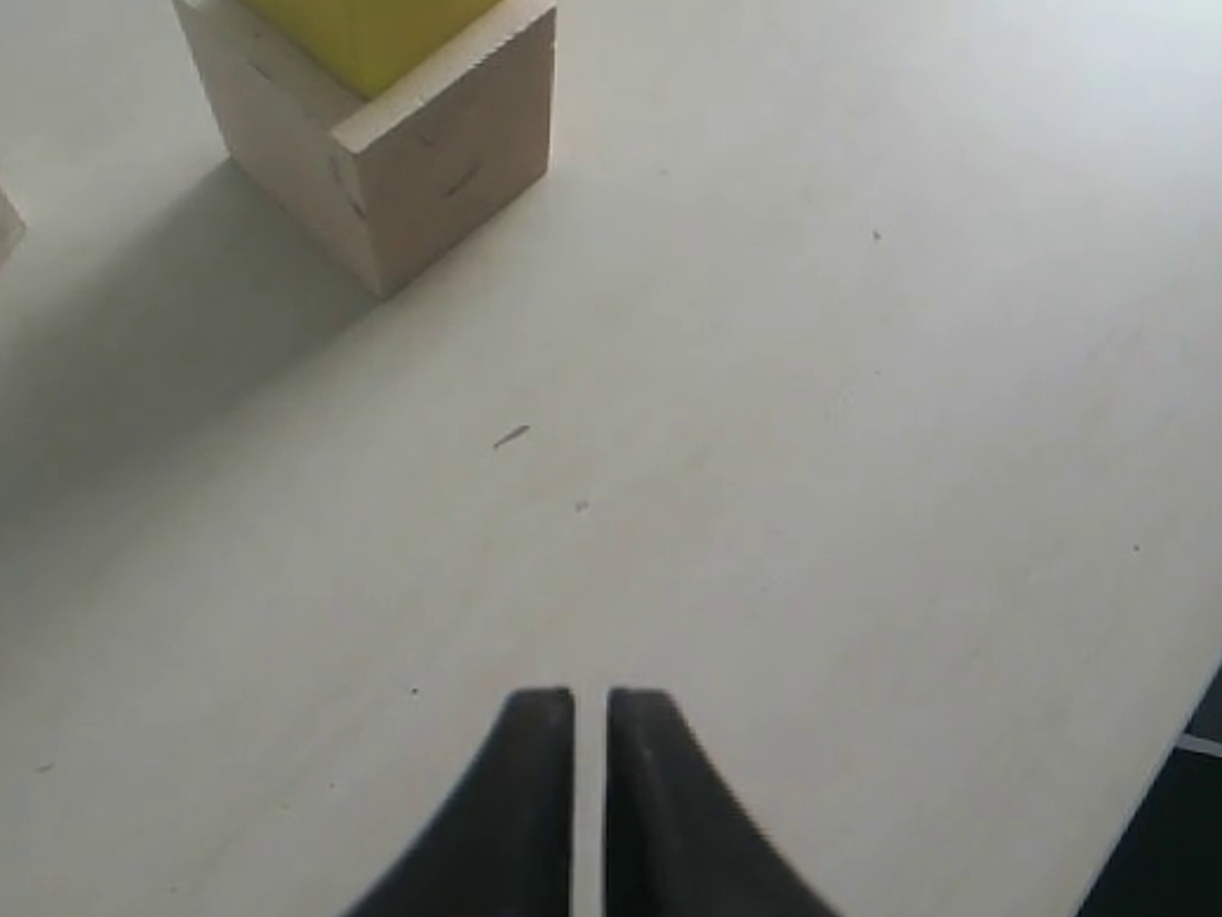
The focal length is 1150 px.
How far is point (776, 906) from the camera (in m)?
0.078
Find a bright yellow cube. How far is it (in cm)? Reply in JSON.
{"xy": [372, 15], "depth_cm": 29.5}
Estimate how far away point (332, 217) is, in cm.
36.2
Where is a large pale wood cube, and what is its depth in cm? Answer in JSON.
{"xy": [393, 177], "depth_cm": 33.5}
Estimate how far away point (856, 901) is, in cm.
32.7
